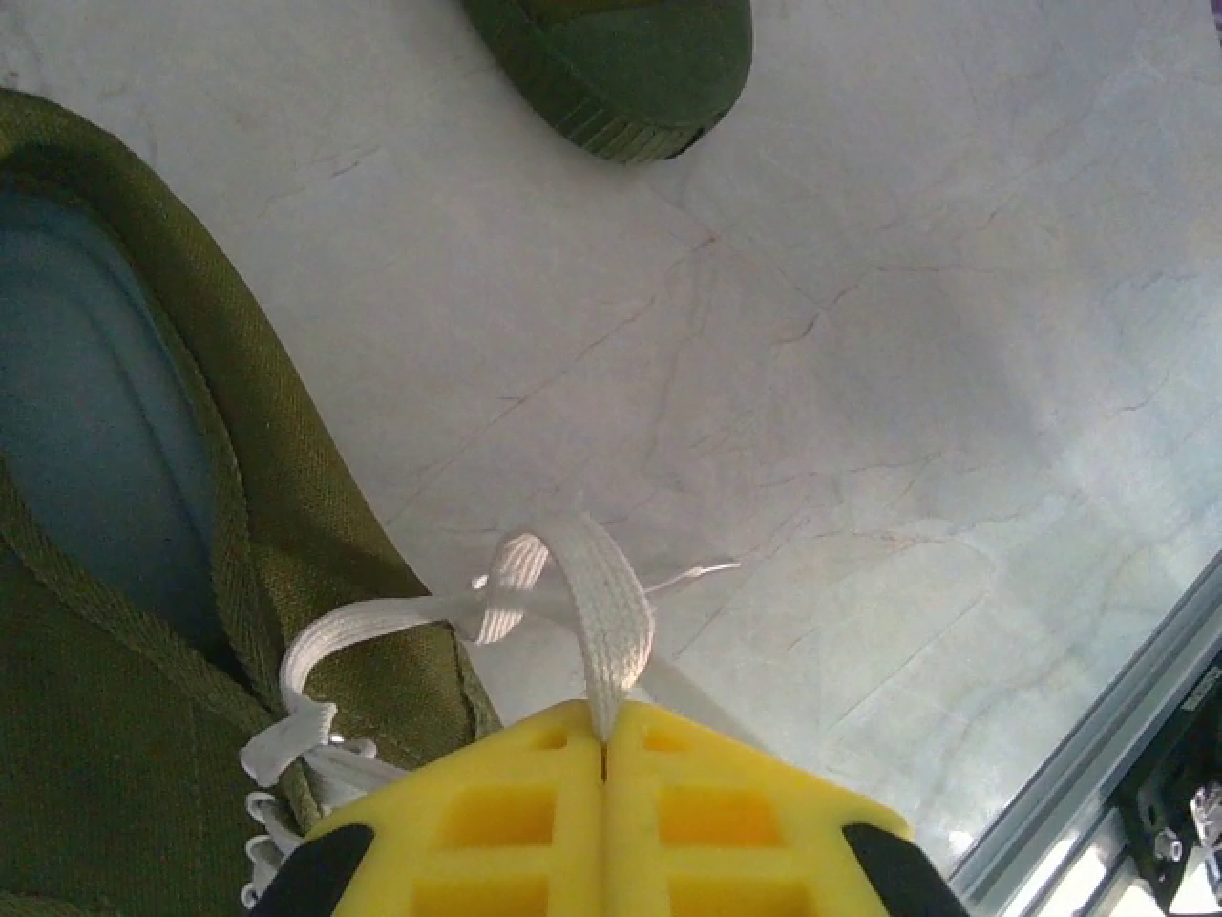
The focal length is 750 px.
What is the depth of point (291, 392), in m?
0.153
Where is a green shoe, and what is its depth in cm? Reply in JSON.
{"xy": [634, 77], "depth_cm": 21.0}
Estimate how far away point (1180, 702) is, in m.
0.419
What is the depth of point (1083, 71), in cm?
40.3
